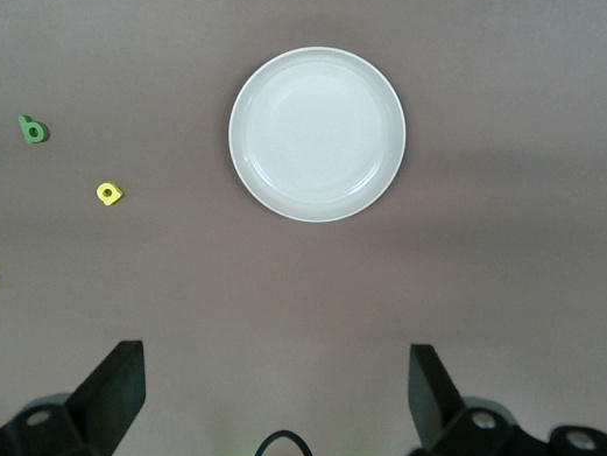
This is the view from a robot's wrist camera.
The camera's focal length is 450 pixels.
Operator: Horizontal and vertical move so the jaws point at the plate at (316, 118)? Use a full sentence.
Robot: Centering the claw on the plate at (316, 118) means moving it 0.8 inches to the right and 3.9 inches up.
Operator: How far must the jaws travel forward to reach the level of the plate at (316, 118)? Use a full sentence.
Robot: The fingertips would draw level with the plate at (316, 118) after a forward move of 14.5 inches.
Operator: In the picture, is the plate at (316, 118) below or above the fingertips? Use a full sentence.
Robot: In the picture, the plate at (316, 118) is above the fingertips.
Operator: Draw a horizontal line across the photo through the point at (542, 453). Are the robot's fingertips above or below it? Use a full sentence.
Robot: In the photo, the robot's fingertips are above the point at (542, 453).
